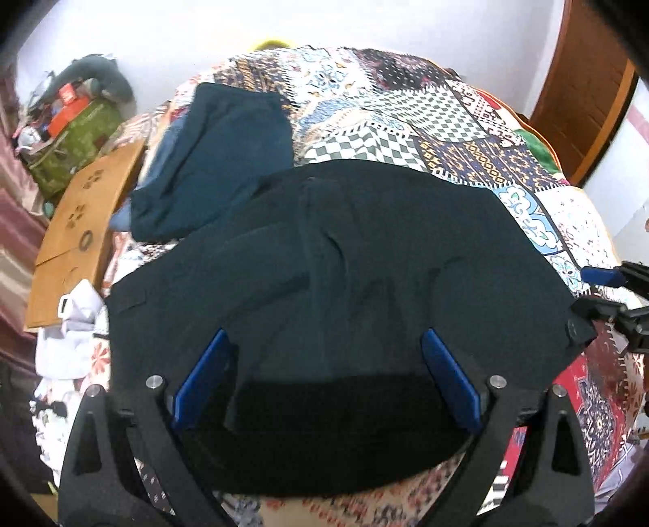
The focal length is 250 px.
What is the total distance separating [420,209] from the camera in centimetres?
18.4

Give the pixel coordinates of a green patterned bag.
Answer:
[73,149]

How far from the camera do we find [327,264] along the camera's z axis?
5.99 inches

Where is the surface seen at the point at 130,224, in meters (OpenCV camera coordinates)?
(-0.275, -0.052, 0.269)

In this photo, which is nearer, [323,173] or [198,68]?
[323,173]

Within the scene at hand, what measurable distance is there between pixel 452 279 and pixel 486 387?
101mm

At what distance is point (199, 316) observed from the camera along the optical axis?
16.2 centimetres

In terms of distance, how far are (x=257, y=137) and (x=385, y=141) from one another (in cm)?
21.1

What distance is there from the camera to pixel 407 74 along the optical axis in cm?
46.4

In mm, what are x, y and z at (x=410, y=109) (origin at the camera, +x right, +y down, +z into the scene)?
(170, -306, 414)

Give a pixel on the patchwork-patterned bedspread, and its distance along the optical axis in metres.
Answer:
[405, 109], 0.405 metres

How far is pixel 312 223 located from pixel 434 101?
1.574ft

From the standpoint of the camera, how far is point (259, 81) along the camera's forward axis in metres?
0.474

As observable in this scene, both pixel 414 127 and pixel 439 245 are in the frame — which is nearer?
pixel 439 245

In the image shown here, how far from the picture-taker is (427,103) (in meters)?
0.434

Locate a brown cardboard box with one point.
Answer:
[77,226]

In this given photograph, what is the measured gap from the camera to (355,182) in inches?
7.87

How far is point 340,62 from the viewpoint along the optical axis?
491 millimetres

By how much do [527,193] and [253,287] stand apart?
1.251 ft

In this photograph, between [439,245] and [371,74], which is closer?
[439,245]
